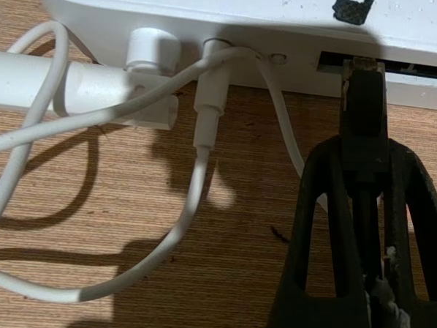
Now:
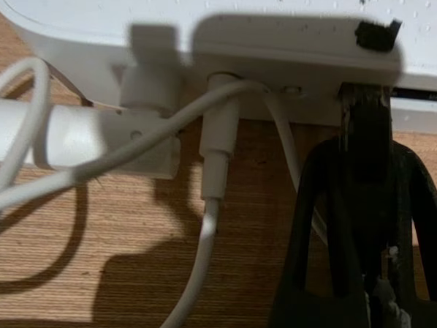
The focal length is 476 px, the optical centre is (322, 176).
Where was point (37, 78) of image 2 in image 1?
[57, 38]
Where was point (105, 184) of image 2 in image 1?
[111, 137]
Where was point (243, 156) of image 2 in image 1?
[234, 118]
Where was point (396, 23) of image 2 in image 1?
[369, 0]
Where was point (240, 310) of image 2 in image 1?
[225, 250]
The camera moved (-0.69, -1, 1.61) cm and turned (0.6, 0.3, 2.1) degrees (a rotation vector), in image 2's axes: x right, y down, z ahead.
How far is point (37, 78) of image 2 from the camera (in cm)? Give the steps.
Match in image 1: (57, 38)
Lens distortion: small
With the camera's turn undone = (57, 38) rotated by (-0.6, -0.3, -2.1) degrees = (50, 53)
Disparity in y = 53 - 78 = -25 px
Pixels from centre = 53 - 176 = -123 px
Depth = (focal length × move down - pixels from centre × move ahead) / disparity = (476 × (-1) - (-123) × 1.61) / (-25) = (-476 - (-198.03)) / (-25) = -277.97 / (-25) = 11.1 cm
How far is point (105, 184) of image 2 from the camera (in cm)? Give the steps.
Match in image 1: (111, 137)
Lens distortion: small
With the camera's turn undone = (111, 137) rotated by (-0.6, -0.3, -2.1) degrees = (107, 150)
Disparity in y = 150 - 184 = -34 px
Pixels from centre = 150 - 176 = -26 px
Depth = (focal length × move down - pixels from centre × move ahead) / disparity = (476 × (-1) - (-26) × 1.61) / (-34) = (-476 - (-41.86)) / (-34) = -434.14 / (-34) = 12.8 cm
